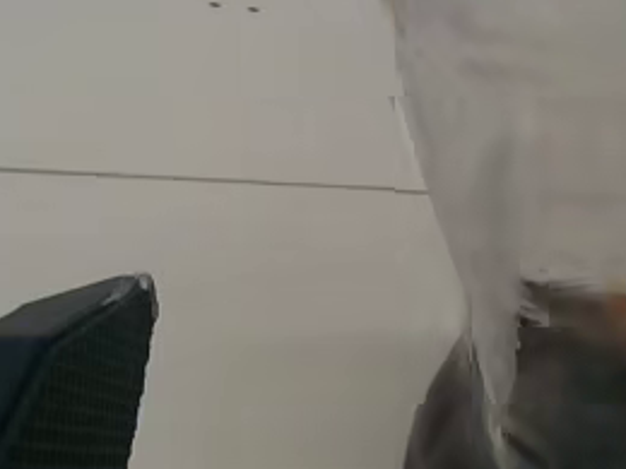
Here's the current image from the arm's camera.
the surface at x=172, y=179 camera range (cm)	22.2
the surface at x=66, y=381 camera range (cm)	7.8
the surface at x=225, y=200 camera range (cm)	21.3
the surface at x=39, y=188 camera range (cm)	22.1
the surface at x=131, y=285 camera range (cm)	9.6
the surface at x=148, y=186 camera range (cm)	22.0
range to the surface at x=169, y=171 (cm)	22.5
